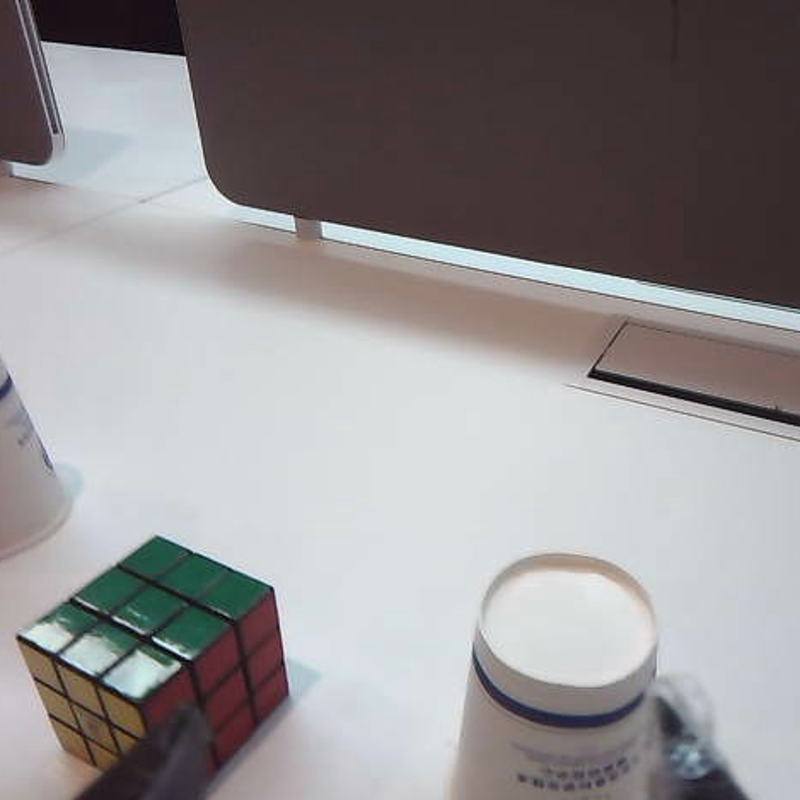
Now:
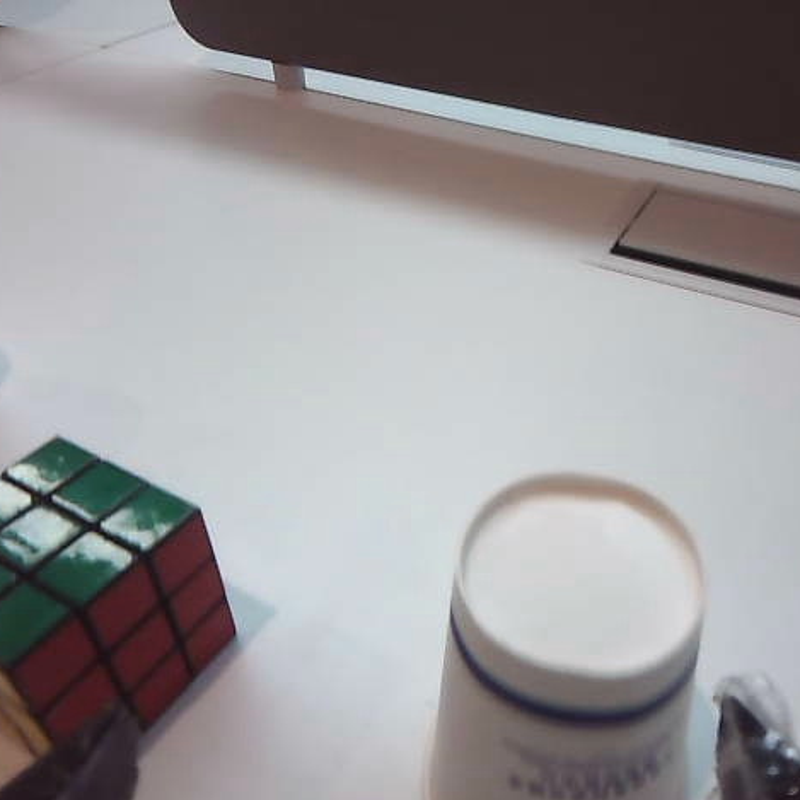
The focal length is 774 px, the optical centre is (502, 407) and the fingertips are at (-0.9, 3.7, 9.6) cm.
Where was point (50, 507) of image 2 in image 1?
[159, 589]
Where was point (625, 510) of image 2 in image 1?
[599, 578]
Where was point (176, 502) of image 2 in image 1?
[255, 583]
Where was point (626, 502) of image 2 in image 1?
[600, 572]
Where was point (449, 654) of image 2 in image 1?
[470, 689]
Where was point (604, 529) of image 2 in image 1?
[584, 592]
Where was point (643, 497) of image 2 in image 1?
[612, 569]
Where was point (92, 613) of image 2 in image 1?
[198, 666]
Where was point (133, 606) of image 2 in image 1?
[224, 663]
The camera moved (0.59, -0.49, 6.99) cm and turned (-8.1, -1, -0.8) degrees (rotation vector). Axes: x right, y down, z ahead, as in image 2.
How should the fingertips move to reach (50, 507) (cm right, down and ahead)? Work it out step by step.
Match in image 1: (159, 589)
Lens distortion: small
With the camera's turn undone = (159, 589) rotated by (8.1, 1, 0.8) degrees = (181, 471)
Disparity in x = 181 - 50 = 131 px
Pixels from centre = 181 - 502 = -321 px
Depth = (focal length · move right - pixels from centre · move ahead) / disparity = (774 · 0.59 - (-321) · 6.99) / 131 = (456.66 - (-2243.79)) / 131 = 2700.45 / 131 = 20.6 cm
Right of the camera = (x - centre x) · depth / focal length = (50 - 502) · 20.6 / 774 = -12.0 cm
Down from the camera = (y - centre y) · depth / focal length = (507 - 407) · 20.6 / 774 = 2.7 cm
From the fingertips = (right, down, depth) - fingertips = (-12.0, 2.7, 20.6) - (-0.9, 3.7, 9.6) = (-11.1, -1.0, 11.0) cm
Would the fingertips close on that exact spot? no
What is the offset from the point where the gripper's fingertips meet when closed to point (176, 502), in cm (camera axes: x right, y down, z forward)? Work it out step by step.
Match in image 1: (255, 583)
Lens distortion: small
With the camera's turn undone = (255, 583) rotated by (8.1, 1, 0.8) degrees = (273, 467)
Disparity in x = 273 - 176 = 97 px
Pixels from centre = 273 - 502 = -229 px
Depth = (focal length · move right - pixels from centre · move ahead) / disparity = (774 · 0.59 - (-229) · 6.99) / 97 = (456.66 - (-1600.71)) / 97 = 2057.37 / 97 = 21.2 cm
Right of the camera = (x - centre x) · depth / focal length = (176 - 502) · 21.2 / 774 = -8.9 cm
Down from the camera = (y - centre y) · depth / focal length = (502 - 407) · 21.2 / 774 = 2.6 cm
From the fingertips = (right, down, depth) - fingertips = (-8.9, 2.6, 21.2) - (-0.9, 3.7, 9.6) = (-8.0, -1.1, 11.6) cm
Would the fingertips close on that exact spot? no
